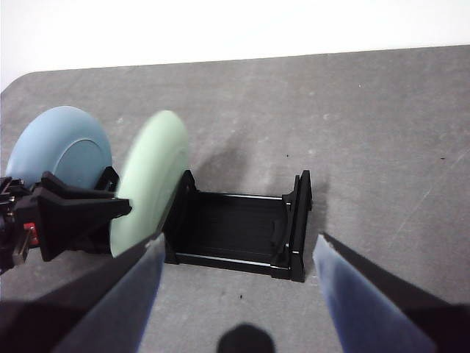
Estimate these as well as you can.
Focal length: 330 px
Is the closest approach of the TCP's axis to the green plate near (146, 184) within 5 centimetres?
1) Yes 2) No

2

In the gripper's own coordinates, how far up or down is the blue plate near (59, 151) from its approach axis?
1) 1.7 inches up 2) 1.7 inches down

2

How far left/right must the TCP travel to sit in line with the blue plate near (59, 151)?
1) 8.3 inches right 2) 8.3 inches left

2

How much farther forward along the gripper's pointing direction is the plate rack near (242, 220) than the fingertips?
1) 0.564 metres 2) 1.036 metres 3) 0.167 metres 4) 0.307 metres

4

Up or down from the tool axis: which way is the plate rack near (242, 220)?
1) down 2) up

1

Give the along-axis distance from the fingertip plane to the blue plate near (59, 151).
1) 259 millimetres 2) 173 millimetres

1

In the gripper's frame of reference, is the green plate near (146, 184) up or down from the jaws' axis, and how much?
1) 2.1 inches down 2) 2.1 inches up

1

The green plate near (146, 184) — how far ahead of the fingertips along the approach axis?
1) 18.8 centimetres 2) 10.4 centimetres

1

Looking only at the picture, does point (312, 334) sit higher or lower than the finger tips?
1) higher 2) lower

2

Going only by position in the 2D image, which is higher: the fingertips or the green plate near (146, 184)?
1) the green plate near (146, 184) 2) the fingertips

1

